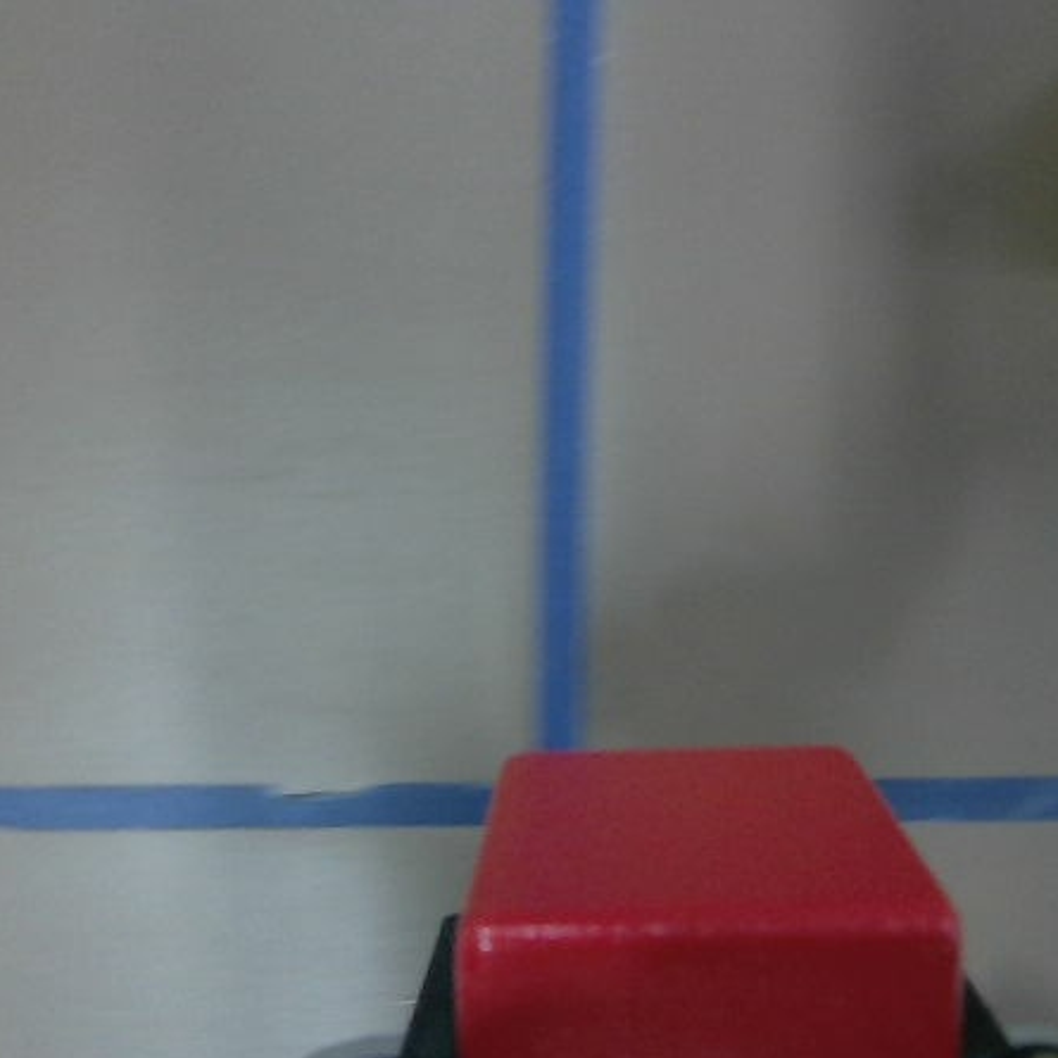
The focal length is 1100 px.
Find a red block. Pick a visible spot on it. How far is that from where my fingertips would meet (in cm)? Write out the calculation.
Where the fingertips would meet: at (678, 969), depth ≈ 16.0 cm
Red block: at (712, 952), depth ≈ 11.3 cm
Forward = object depth - fingertip depth = 11.3 - 16.0 = -4.7 cm
Right of the fingertips ≈ 0.0 cm
Down from the fingertips ≈ -1.9 cm
Distance = sqrt(forward^2 + right^2 + down^2) = sqrt((-4.7)^2 + 0.0^2 + (-1.9)^2) = 5.1 cm
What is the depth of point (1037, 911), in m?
0.253
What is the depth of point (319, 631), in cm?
24.7
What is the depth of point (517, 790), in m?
0.148
